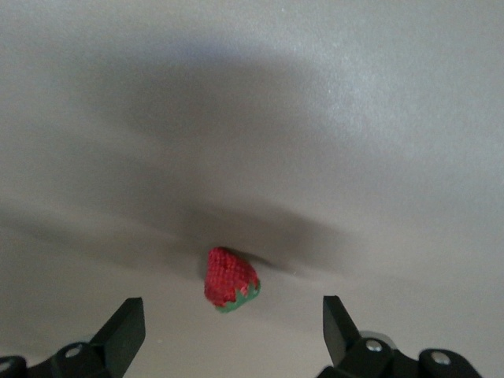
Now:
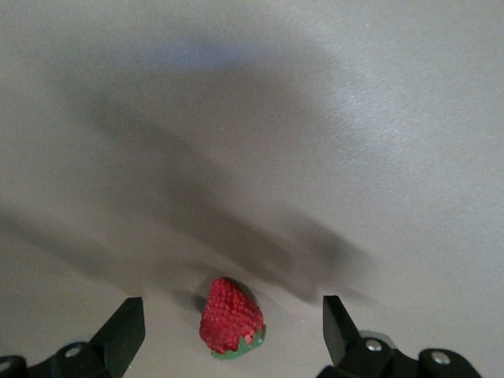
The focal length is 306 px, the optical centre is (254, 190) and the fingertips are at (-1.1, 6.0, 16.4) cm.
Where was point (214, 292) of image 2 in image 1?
[211, 259]
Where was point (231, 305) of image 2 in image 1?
[225, 266]
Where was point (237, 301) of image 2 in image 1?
[230, 262]
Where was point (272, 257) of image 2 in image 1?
[260, 232]
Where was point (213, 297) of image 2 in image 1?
[210, 263]
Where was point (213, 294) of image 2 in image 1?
[210, 261]
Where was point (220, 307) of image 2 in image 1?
[216, 269]
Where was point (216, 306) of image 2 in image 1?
[213, 269]
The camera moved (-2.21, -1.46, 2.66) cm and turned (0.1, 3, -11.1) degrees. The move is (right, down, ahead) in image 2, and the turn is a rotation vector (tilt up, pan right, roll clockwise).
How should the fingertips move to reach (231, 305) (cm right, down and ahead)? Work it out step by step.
In image 1: (225, 266)
Lens distortion: small
Corrected for the turn = (225, 266) rotated by (-0.1, -3, 11.1) degrees = (195, 259)
Shift in y = 259 - 305 = -46 px
Pixels from centre = 259 - 190 = 69 px
Depth = (focal length * move down - pixels from centre * move ahead) / shift = (306 * (-1.46) - 69 * 2.66) / (-46) = (-446.76 - 183.54) / (-46) = -630.3 / (-46) = 13.7 cm
Right of the camera = (x - centre x) * depth / focal length = (231 - 254) * 13.7 / 306 = -1.0 cm
Down from the camera = (y - centre y) * depth / focal length = (305 - 190) * 13.7 / 306 = 5.1 cm
Offset = (right, down, depth) - fingertips = (-1.0, 5.1, 13.7) - (-1.1, 6.0, 16.4) = (0.1, -0.9, -2.7) cm
Between the fingers? maybe
